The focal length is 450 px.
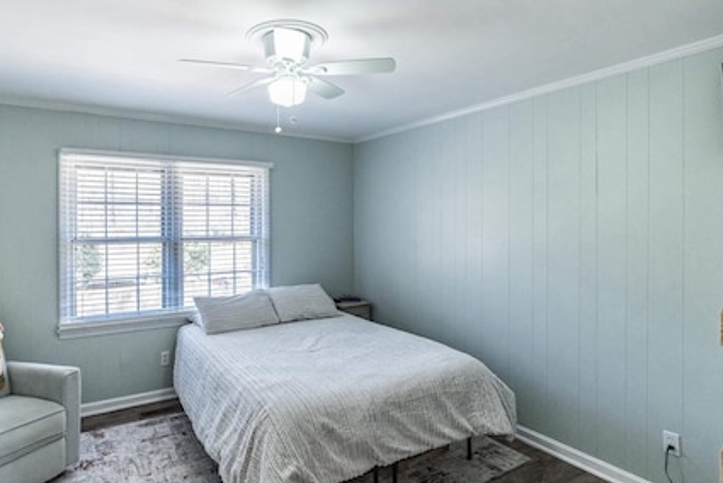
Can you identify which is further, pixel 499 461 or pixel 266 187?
pixel 266 187

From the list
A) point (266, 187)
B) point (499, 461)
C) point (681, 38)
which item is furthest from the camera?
point (266, 187)

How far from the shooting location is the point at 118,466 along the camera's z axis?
2705 millimetres

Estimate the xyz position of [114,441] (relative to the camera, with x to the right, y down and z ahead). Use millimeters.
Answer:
(-1723, 1384, 3002)

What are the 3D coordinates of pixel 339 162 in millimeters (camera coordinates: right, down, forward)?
(-269, -864, 4855)

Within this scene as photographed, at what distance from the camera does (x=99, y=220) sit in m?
3.44

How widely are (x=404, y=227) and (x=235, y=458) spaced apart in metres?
2.62

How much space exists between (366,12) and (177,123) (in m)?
2.40

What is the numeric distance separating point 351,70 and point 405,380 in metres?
1.68

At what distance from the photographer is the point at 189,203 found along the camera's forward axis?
3890 millimetres

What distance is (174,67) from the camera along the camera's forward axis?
8.31 ft

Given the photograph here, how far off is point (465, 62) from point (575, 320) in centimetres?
177

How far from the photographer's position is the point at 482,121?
11.7 ft

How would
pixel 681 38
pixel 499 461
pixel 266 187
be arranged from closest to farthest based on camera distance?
1. pixel 681 38
2. pixel 499 461
3. pixel 266 187

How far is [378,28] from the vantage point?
84.4 inches

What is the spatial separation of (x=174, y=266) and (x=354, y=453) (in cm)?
236

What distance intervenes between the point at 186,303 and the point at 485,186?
2.70 m

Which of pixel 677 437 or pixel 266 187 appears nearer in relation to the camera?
pixel 677 437

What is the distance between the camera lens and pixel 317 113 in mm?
3723

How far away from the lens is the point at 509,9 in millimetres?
2037

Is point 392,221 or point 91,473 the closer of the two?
point 91,473

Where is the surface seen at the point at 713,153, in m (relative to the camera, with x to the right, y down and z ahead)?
(1.76, -0.46, 2.53)

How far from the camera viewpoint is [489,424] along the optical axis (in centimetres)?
282
